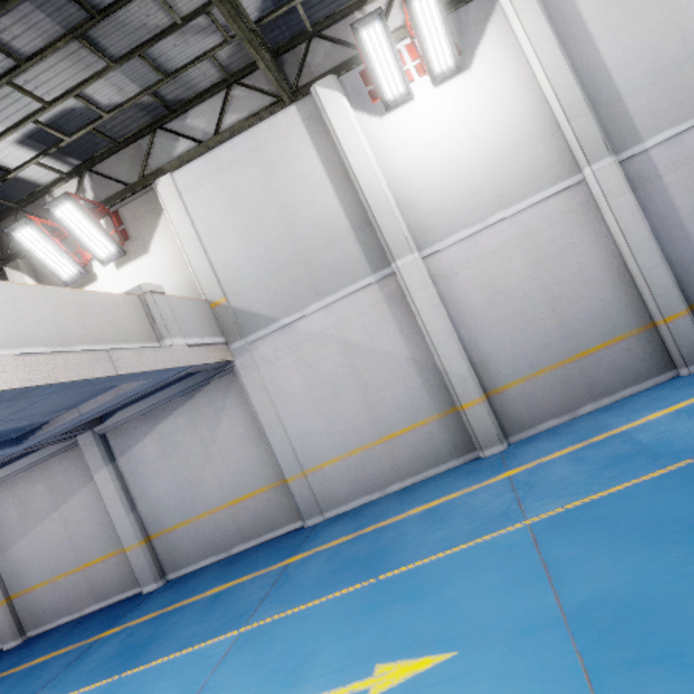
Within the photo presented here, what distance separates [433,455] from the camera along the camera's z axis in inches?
385

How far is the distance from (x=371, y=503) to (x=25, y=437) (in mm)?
6452

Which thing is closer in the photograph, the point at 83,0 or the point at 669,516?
the point at 669,516

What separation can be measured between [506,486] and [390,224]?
524 cm

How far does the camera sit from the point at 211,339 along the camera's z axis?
33.0 ft

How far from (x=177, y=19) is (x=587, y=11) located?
23.9 feet

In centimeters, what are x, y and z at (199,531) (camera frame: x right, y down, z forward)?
(-323, 408, 1114)

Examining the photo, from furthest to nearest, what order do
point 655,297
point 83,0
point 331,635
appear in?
1. point 655,297
2. point 83,0
3. point 331,635

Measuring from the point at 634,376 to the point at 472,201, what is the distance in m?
4.46

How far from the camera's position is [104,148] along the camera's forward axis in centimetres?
1104

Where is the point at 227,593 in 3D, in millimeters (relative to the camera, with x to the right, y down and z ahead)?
(-1996, 4162, 8472)

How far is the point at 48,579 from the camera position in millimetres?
11990

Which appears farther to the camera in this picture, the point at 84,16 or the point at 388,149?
the point at 388,149

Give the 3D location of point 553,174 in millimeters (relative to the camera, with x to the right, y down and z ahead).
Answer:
(3882, -3227, 9137)

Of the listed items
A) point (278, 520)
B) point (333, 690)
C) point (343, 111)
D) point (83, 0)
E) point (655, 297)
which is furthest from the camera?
point (278, 520)

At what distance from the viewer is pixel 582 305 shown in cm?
910

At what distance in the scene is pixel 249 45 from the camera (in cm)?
812

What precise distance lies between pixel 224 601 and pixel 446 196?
323 inches

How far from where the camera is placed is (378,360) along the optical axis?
9.96 metres

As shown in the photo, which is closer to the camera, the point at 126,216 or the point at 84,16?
the point at 84,16

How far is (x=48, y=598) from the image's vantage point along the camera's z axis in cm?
1201

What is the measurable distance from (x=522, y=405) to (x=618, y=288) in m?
2.80

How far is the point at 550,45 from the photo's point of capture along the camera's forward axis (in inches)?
349
